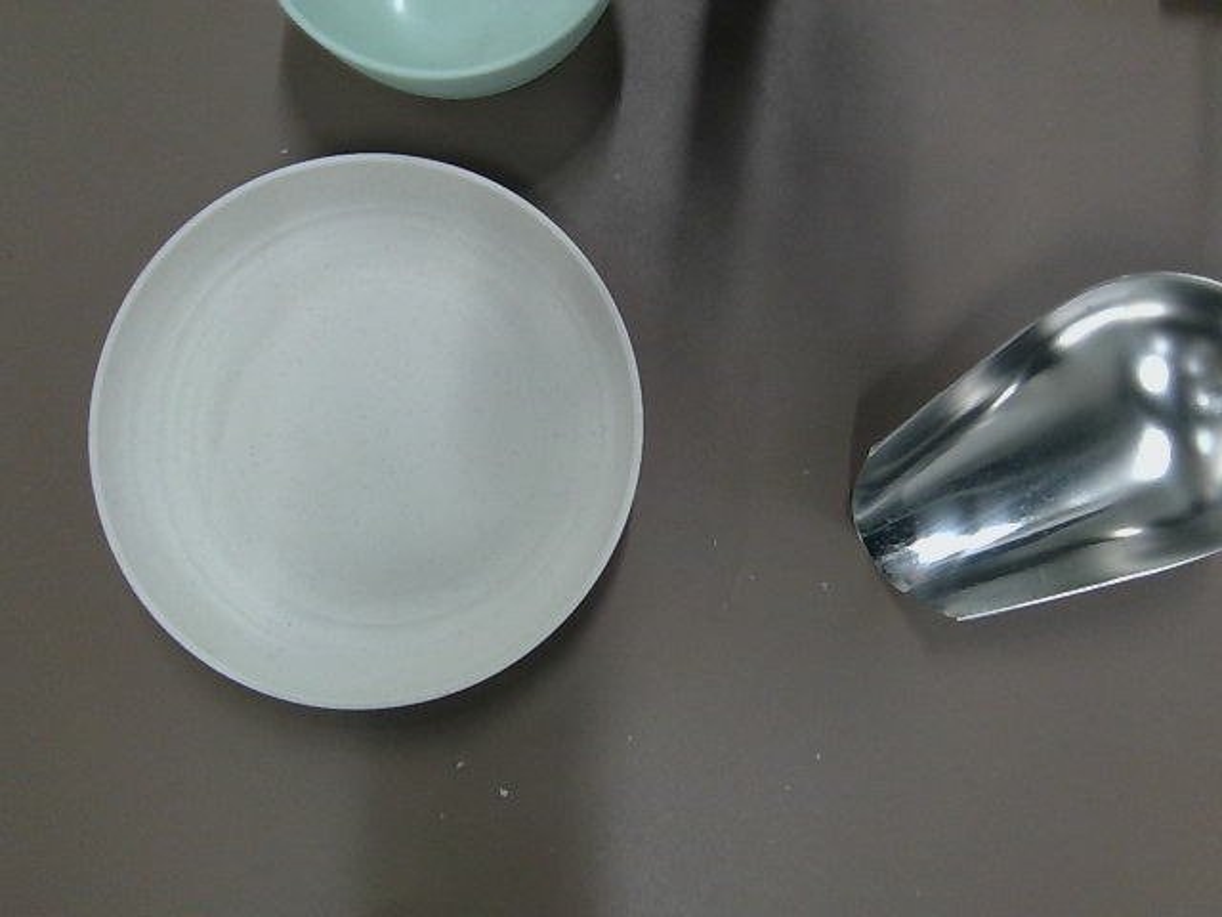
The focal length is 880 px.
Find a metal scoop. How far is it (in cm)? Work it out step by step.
Position in the image: (1058, 476)
Opposite edges: (1019, 333), (1086, 588)
Size in the image = √((1086 - 1019)² + (588 - 333)²) = 264 px
True size ≈ 9.3 cm
Distance from the camera = focal length × true size / size in the image = 880 × 9.3 / 264 = 31.0 cm
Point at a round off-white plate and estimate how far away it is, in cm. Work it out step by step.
Position in the image: (367, 409)
Opposite edges: (365, 155), (365, 707)
Size in the image = 707 - 155 = 552 px
True size ≈ 20.2 cm
Distance from the camera = focal length × true size / size in the image = 880 × 20.2 / 552 = 32.2 cm
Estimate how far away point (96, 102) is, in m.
0.354
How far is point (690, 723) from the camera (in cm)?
33.3
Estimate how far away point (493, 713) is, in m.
0.335
